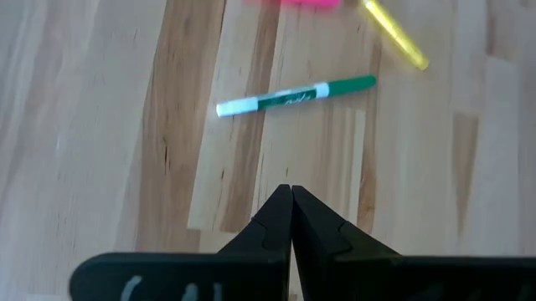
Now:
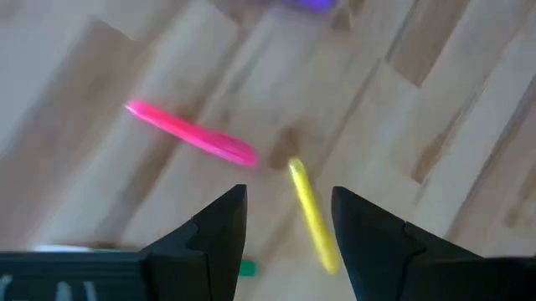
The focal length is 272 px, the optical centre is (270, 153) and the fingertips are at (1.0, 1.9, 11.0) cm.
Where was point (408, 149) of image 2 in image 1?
out of view
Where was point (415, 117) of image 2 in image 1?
out of view
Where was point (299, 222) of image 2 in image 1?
[385, 39]
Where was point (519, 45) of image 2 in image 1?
out of view
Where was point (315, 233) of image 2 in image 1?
[399, 41]
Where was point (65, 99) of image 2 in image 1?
out of view
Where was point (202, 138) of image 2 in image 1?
out of view
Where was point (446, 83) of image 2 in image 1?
out of view
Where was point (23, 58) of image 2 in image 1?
out of view
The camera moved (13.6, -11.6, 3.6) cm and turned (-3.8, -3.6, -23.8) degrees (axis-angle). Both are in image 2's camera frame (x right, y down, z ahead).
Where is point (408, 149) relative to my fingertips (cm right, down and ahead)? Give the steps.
Same point in image 1: out of view, so can't triangulate
Depth by eye: about 21.3 cm
Right of the camera = (x - centre x) * depth / focal length = (408 - 270) * 21.3 / 272 = 10.8 cm
Down from the camera = (y - centre y) * depth / focal length = (149 - 153) * 21.3 / 272 = -0.3 cm
From the fingertips = (right, down, depth) - fingertips = (10.8, -0.3, 21.3) - (1.0, 1.9, 11.0) = (9.8, -2.2, 10.3) cm
Between the fingers? no
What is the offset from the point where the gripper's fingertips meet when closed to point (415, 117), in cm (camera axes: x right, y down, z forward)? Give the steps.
Same point in image 1: out of view, so can't triangulate
Depth by eye: about 21.3 cm
Right of the camera = (x - centre x) * depth / focal length = (415 - 270) * 21.3 / 272 = 11.4 cm
Down from the camera = (y - centre y) * depth / focal length = (117 - 153) * 21.3 / 272 = -2.8 cm
From the fingertips = (right, down, depth) - fingertips = (11.4, -2.8, 21.3) - (1.0, 1.9, 11.0) = (10.4, -4.7, 10.3) cm
Between the fingers? no
